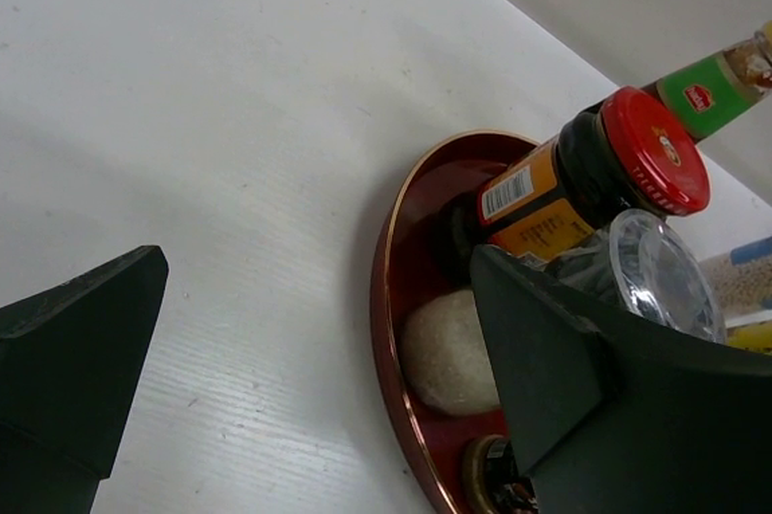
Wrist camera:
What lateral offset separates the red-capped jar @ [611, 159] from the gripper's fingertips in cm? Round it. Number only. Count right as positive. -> 13
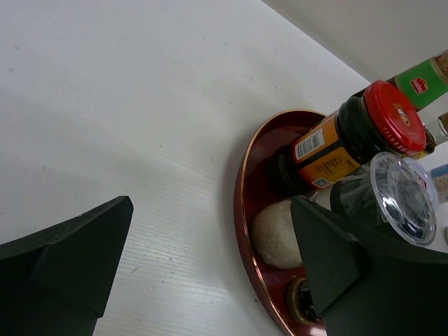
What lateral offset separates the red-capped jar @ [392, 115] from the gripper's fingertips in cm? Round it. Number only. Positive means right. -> 14
